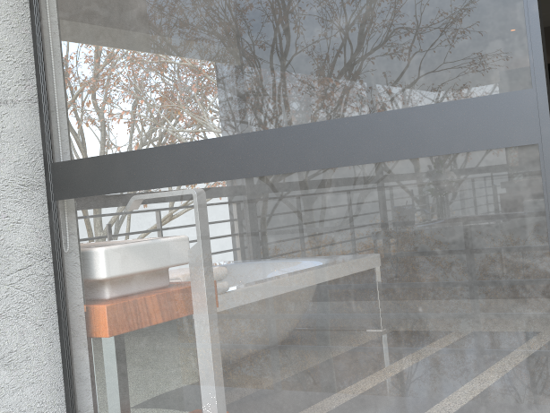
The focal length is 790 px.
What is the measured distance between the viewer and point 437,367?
1939mm

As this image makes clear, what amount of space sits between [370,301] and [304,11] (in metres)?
2.70

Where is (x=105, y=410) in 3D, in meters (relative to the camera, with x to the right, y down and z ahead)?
(-0.53, 0.64, 2.57)

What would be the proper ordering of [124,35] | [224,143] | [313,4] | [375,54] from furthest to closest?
[124,35] > [313,4] > [375,54] > [224,143]

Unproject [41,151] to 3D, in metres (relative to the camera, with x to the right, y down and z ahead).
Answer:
(-0.58, -0.14, 2.02)

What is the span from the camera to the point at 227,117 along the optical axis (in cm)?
628

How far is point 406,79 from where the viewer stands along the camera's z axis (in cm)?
249

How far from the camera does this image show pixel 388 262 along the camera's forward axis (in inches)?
38.8

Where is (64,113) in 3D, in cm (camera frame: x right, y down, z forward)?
(-89, -40, 342)

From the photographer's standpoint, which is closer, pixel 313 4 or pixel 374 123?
pixel 374 123

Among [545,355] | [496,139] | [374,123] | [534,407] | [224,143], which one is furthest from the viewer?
[534,407]

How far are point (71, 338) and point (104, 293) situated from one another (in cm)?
18

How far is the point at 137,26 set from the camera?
3523mm

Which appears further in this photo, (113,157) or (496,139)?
(113,157)

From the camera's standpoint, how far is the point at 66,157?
336cm

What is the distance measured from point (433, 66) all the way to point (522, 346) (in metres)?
1.08

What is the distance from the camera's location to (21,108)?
198 cm

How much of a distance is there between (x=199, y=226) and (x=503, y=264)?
147 centimetres

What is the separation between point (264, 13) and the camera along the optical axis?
3444 millimetres

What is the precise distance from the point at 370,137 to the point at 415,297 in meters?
0.62

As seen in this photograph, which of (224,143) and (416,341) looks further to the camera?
(224,143)

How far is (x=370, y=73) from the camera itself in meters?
2.56

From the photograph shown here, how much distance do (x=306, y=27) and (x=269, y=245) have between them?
179cm
